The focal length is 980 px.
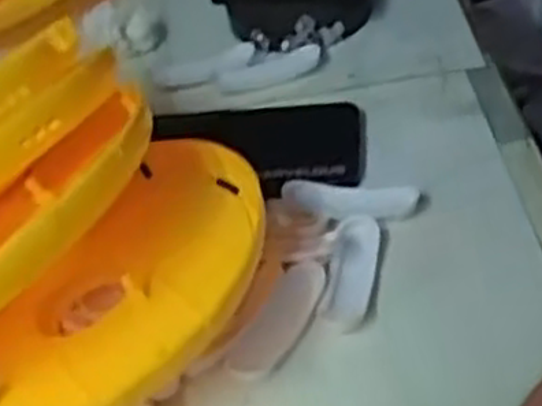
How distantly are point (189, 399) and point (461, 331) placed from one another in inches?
5.00

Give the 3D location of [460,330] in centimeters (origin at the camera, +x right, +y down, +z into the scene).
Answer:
(8.8, 5.9, 45.5)

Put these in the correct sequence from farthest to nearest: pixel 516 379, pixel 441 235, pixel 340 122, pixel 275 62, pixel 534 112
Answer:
pixel 534 112, pixel 275 62, pixel 340 122, pixel 441 235, pixel 516 379

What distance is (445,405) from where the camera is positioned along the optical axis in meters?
0.427

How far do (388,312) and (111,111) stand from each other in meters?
0.163

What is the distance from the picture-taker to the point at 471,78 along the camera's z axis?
595mm

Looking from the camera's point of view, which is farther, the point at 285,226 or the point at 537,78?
the point at 537,78

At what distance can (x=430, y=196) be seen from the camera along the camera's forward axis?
516mm

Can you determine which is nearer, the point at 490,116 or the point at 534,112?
the point at 490,116

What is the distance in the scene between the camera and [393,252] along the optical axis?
49.1 centimetres

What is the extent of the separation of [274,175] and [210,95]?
4.35 inches

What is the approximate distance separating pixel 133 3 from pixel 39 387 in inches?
13.23

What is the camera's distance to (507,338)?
1.477ft

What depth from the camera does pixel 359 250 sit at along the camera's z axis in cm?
48.9

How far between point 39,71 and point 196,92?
6.81 inches

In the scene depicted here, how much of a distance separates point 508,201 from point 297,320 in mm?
133

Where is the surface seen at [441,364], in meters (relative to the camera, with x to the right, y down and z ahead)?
(0.077, 0.073, 0.441)

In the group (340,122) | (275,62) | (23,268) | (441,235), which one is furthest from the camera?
(275,62)

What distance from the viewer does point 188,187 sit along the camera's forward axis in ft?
1.662

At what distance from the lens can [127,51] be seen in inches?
26.01

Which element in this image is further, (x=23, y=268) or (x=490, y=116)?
(x=490, y=116)

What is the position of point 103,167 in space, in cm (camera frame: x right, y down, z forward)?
(-6.7, -1.5, 41.1)

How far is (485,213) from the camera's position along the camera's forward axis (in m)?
0.504
